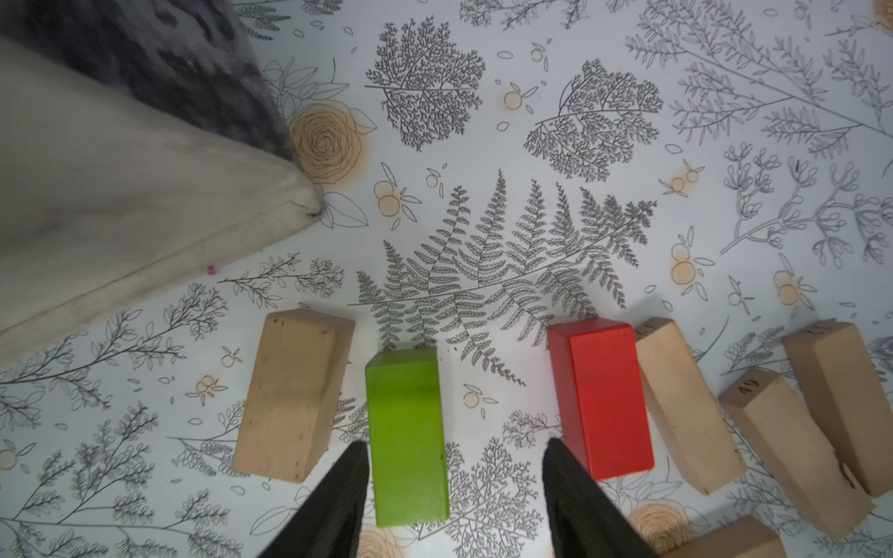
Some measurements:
<question>What's the left-right, up-down, front-back correction to get the jaws on the red block at pixel (590, 345)? Use inches.</question>
<answer>2 right; 0 up; 2 forward</answer>
<question>Is the plain wood block at pixel (779, 428) to the gripper's left or to its right?</question>
<answer>right</answer>
<question>hmm, the plain wooden block at pixel (680, 401)... left of my hand or right?</question>
<answer>right</answer>
<question>Tell me whether the jaws would still fall short of the green block at pixel (401, 373) once pushed 0.6 inches along their axis. Write 1 for yes and 0 for no.</question>
<answer>1</answer>
